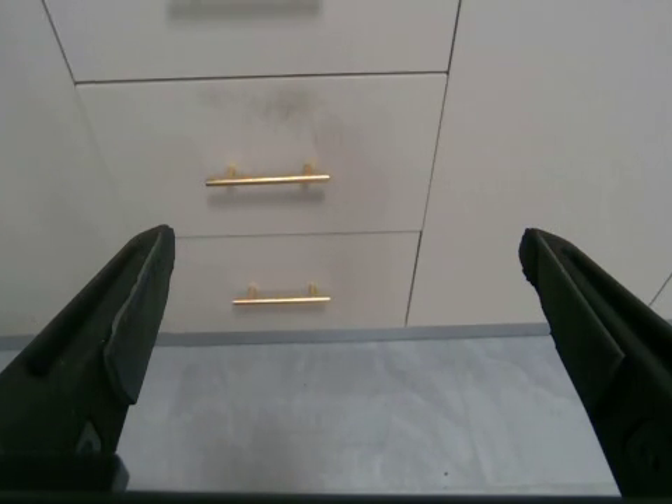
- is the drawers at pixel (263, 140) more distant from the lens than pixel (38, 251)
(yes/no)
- No
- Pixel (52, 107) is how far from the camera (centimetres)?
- That's 49.4 cm.
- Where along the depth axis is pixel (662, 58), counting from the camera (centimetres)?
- 51.3 cm.
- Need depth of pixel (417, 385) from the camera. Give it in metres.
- 0.766 m.
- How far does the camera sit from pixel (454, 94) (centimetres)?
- Somewhere near 52.8 cm.
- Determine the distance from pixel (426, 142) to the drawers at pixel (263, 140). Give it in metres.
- Close to 0.199 m.
